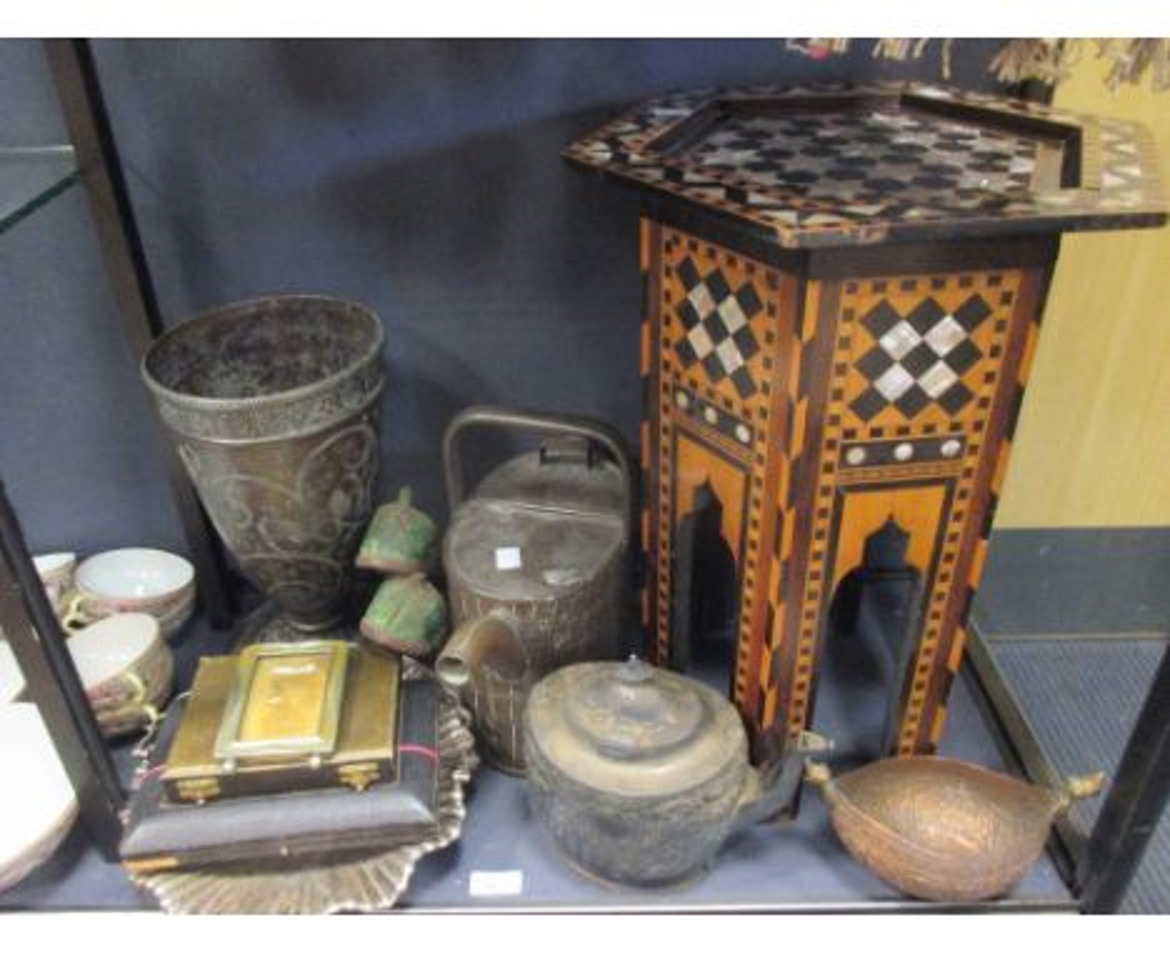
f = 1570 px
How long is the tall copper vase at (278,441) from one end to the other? I'd put the tall copper vase at (278,441) at 24.2 centimeters.
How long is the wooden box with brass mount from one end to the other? I'd put the wooden box with brass mount at 15.8 centimeters.
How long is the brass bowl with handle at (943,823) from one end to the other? I'd put the brass bowl with handle at (943,823) at 17.7 centimeters.
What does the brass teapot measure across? The brass teapot: about 17.3 centimeters.
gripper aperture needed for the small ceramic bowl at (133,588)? Just about 10.0 centimeters.
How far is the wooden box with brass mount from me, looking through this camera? The wooden box with brass mount sits about 106.1 centimeters away.
